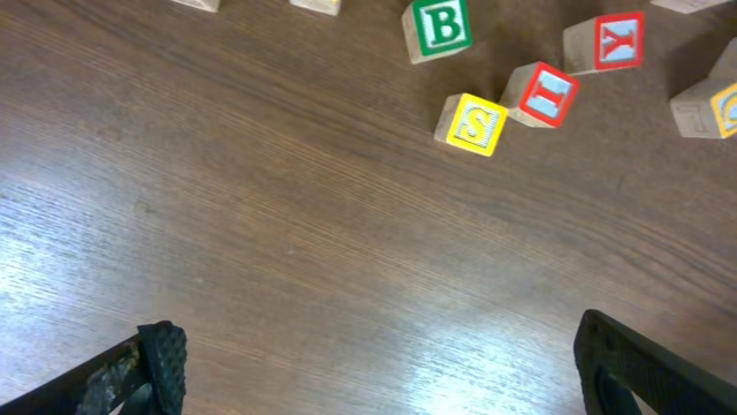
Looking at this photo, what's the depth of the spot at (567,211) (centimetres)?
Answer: 27.4 centimetres.
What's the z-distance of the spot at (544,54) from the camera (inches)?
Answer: 9.7 inches.
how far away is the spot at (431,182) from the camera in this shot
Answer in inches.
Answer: 10.3 inches.
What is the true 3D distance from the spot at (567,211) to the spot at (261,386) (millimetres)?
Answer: 266 millimetres.
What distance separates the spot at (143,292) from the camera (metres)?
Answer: 0.262 metres.
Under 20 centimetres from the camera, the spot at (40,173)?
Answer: No.
